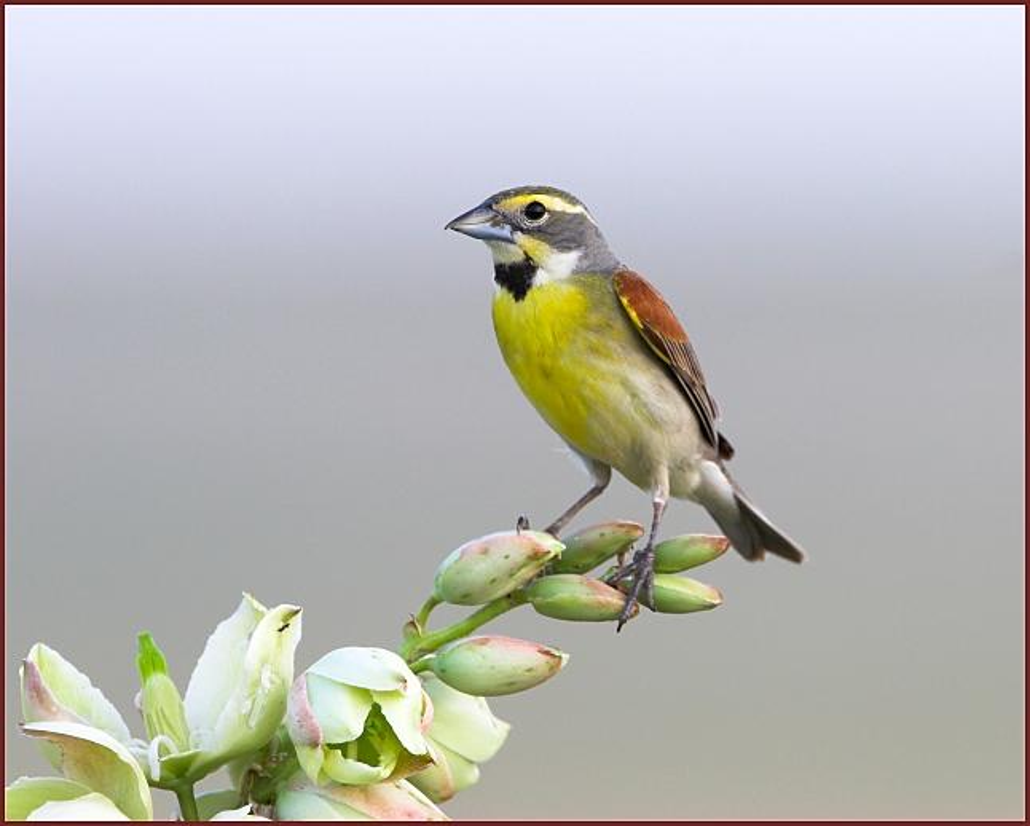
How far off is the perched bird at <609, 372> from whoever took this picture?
about 65.8 cm
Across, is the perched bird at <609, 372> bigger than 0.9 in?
yes
